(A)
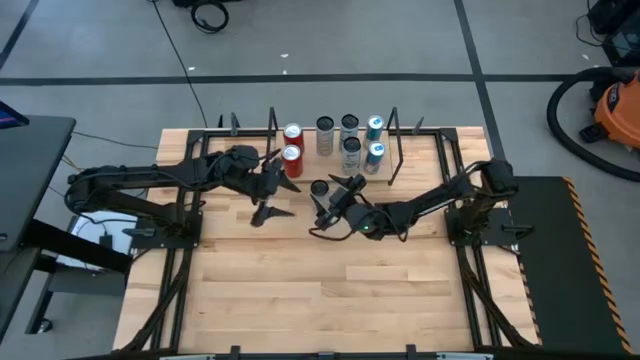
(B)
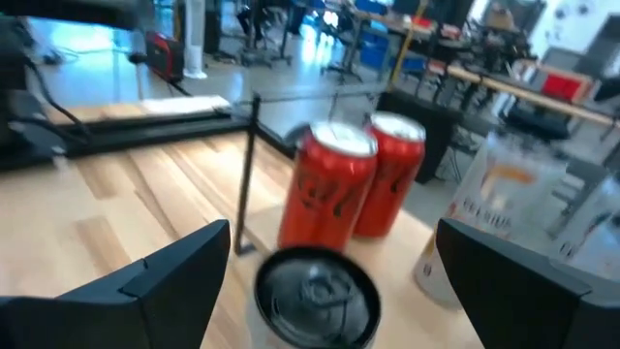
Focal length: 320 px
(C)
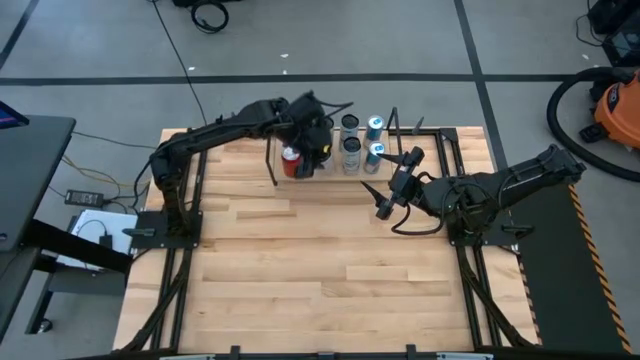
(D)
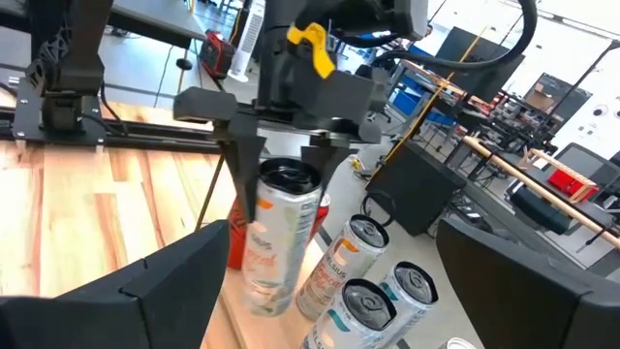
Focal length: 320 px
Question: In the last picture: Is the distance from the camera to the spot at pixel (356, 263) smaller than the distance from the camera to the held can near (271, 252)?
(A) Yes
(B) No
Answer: (B)

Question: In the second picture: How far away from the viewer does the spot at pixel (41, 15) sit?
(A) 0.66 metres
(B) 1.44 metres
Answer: (A)

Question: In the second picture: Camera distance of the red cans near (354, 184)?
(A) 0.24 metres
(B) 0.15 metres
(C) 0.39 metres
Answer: (A)

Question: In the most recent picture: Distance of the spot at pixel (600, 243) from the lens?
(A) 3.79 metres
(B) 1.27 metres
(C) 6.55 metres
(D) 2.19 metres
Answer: (D)

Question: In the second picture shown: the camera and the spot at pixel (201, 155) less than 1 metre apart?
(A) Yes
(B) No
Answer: (A)

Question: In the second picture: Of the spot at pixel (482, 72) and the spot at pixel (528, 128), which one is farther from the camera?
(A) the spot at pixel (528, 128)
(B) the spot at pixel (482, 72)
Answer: (A)

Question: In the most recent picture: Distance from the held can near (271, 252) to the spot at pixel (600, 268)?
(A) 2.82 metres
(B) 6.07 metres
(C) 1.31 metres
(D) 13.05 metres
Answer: (A)

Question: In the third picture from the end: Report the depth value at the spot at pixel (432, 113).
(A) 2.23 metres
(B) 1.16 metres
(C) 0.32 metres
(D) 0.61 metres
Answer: (A)

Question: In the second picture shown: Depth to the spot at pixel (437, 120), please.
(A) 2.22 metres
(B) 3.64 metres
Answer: (A)

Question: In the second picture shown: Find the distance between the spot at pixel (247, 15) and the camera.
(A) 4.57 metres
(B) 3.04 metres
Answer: (A)

